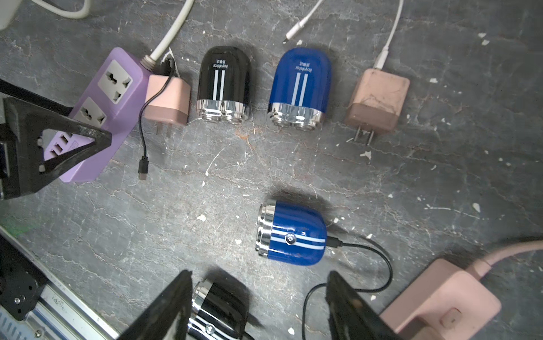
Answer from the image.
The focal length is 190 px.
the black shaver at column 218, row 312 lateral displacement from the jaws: left by 4.7 cm
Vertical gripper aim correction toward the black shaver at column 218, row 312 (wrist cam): down
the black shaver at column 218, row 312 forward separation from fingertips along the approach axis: 5.6 cm
